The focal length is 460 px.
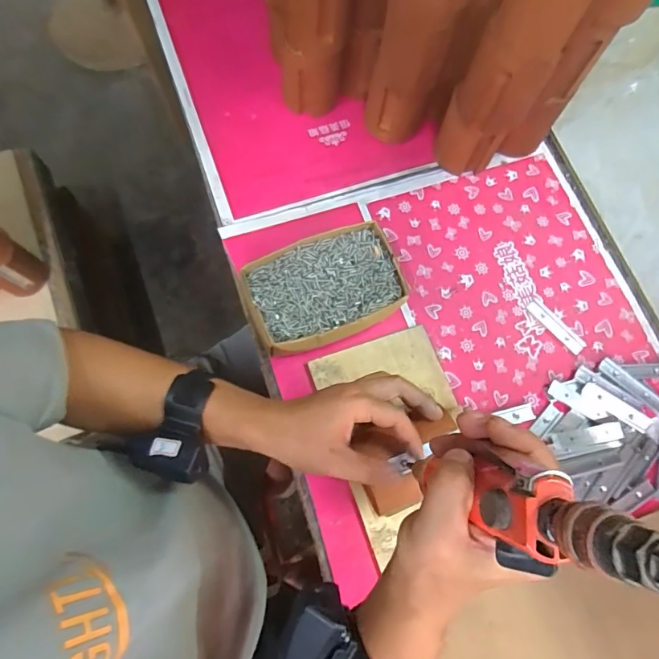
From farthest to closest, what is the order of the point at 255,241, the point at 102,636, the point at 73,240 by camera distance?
1. the point at 73,240
2. the point at 255,241
3. the point at 102,636

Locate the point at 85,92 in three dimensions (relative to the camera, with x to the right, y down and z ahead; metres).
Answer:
(-0.721, -0.702, 1.362)

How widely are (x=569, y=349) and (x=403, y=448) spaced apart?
26.2cm

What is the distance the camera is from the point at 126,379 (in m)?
0.407

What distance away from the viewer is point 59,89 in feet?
4.509

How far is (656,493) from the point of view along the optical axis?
49.3 centimetres

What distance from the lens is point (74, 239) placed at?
1.107 metres

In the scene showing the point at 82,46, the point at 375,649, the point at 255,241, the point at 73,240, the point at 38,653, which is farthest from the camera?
the point at 82,46

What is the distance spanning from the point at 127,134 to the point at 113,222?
264 millimetres

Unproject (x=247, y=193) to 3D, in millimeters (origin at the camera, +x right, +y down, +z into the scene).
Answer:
(-107, -177, 600)

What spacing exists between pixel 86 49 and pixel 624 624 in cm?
189.9

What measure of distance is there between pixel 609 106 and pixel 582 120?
0.055m

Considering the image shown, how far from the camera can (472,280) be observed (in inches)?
22.64

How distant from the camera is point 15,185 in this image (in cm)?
90.9

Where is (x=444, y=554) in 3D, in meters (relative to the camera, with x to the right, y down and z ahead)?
(0.063, 0.123, 0.253)

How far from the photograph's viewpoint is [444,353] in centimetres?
54.7

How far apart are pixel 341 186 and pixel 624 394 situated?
0.420 metres

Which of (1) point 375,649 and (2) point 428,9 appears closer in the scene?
(1) point 375,649

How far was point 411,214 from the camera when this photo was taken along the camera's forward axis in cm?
59.7

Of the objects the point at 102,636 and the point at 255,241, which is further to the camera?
the point at 255,241

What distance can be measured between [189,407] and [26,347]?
133 millimetres

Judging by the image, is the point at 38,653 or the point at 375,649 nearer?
the point at 38,653

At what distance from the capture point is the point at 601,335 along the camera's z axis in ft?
1.819
